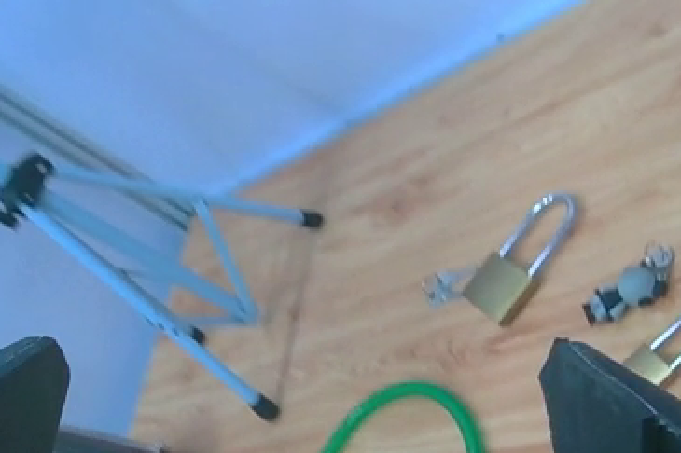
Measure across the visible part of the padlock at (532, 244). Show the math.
Physical span ~ 11.7 cm
Opposite edges: (483, 310), (569, 195)
Apparent span = sqrt((569 - 483)**2 + (310 - 195)**2) = 144 px
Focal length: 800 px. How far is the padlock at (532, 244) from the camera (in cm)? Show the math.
Distance from the camera = focal length * physical span / apparent span = 800 * 11.7 / 144 = 65.0 cm
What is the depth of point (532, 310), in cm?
61.7
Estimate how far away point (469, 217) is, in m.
0.725
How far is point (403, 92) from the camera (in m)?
0.915
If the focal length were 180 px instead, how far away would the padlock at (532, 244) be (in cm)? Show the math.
Distance from the camera = focal length * physical span / apparent span = 180 * 11.7 / 144 = 14.6 cm
